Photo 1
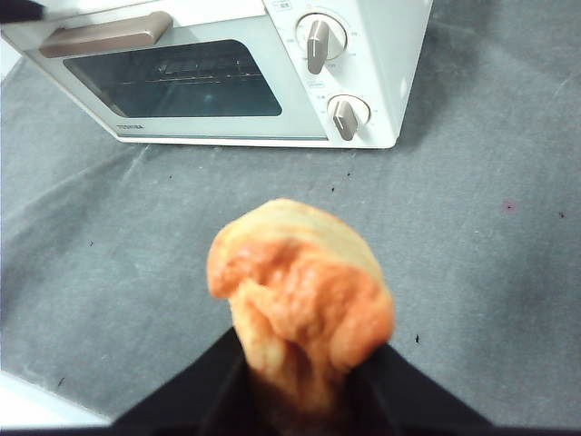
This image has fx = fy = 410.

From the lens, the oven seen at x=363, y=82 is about 31.1 cm away.
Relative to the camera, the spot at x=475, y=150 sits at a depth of 37.2 cm.
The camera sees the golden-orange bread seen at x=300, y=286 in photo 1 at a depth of 8.0 cm.
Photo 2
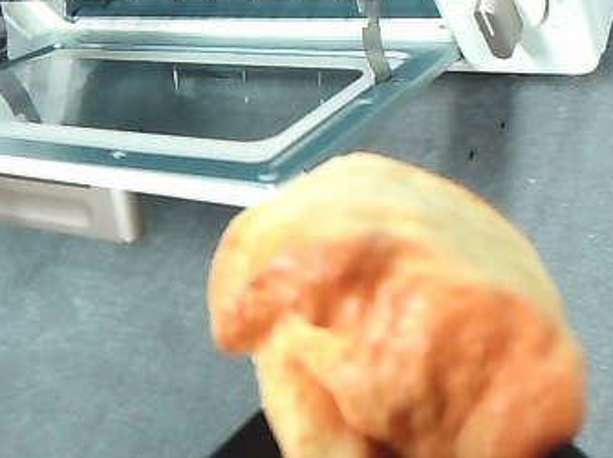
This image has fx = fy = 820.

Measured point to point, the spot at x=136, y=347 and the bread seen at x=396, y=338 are 37.0 cm apart.
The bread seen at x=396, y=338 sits 8.1 cm from the camera.
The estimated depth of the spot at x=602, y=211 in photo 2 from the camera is 35.7 cm.
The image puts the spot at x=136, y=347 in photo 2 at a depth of 43.6 cm.
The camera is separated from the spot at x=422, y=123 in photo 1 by 40.7 cm.
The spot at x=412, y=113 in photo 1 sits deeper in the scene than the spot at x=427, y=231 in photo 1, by 6.5 cm.
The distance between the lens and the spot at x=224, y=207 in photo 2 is 45.6 cm.
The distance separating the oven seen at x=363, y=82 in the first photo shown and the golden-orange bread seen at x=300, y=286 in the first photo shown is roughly 26.3 cm.
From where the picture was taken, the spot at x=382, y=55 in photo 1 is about 30.3 cm away.
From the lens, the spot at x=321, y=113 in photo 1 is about 35.8 cm away.
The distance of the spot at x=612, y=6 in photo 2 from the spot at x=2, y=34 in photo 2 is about 36.6 cm.
